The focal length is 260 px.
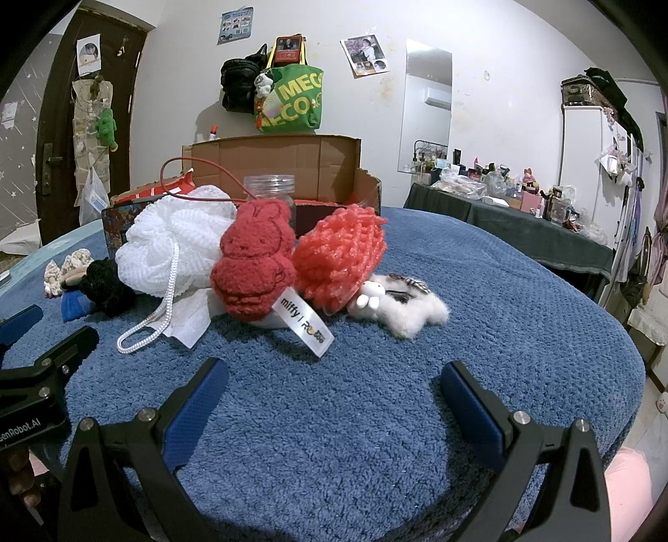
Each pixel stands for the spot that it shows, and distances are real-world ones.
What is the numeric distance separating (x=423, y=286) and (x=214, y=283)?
0.125 meters

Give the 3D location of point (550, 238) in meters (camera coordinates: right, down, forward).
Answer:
(0.896, -0.214, 0.769)

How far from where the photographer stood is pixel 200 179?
0.450m

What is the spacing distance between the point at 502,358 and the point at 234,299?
0.477 feet

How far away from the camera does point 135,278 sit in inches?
4.31

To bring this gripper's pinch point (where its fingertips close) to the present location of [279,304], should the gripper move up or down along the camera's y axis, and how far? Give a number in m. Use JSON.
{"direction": "up", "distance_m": 0.029}

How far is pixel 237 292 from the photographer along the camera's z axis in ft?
0.368

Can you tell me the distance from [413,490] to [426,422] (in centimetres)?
3.0

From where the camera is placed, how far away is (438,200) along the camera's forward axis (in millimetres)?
987

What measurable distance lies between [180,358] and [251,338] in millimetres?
39

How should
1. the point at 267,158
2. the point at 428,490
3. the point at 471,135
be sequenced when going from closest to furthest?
the point at 428,490, the point at 267,158, the point at 471,135

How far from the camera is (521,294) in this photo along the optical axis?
0.188 metres

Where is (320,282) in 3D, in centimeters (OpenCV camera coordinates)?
(-0.8, -0.4, 13.6)

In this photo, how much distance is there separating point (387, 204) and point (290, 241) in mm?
1367

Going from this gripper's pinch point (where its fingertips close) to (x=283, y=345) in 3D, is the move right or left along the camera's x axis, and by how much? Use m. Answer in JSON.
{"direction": "left", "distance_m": 0.026}

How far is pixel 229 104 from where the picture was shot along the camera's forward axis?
3.181ft

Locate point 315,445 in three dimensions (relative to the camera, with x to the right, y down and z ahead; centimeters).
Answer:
(-0.6, 5.3, 7.6)

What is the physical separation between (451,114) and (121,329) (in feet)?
5.389

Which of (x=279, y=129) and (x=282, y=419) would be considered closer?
(x=282, y=419)

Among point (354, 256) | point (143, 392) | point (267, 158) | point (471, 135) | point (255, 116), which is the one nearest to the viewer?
point (143, 392)

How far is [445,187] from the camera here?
98.8 centimetres

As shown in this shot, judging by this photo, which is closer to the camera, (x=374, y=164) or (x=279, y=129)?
(x=279, y=129)

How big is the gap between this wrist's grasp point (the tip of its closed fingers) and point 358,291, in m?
0.041

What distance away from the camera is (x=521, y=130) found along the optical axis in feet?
3.609

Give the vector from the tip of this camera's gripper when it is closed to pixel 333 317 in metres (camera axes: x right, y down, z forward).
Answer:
(-0.002, -0.021, 0.018)

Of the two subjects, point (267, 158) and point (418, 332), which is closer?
point (418, 332)

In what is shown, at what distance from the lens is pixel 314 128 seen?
1.124 meters
